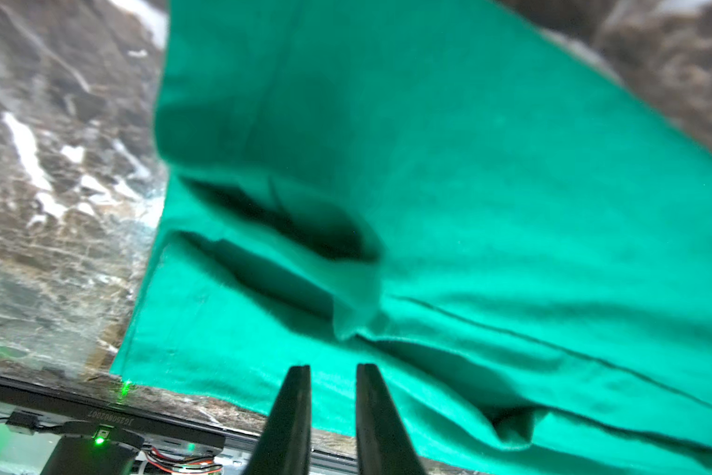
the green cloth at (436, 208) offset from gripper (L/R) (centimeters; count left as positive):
-3.0
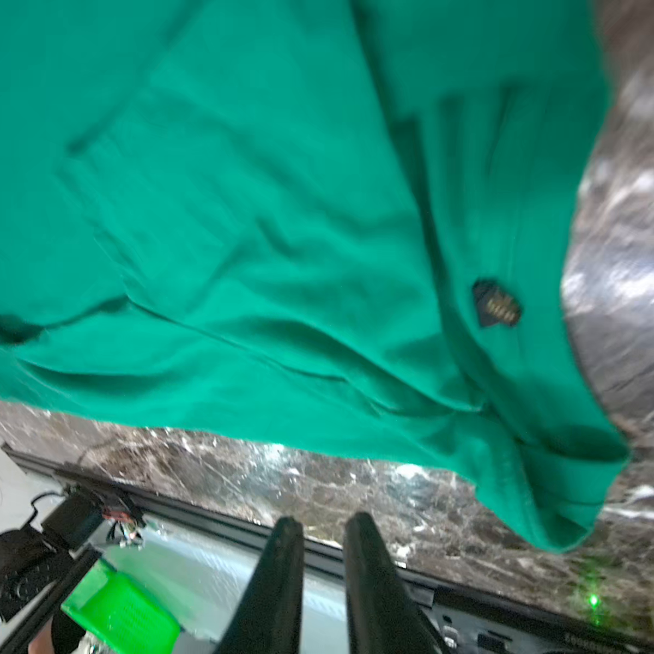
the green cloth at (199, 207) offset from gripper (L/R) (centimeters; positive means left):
5.7
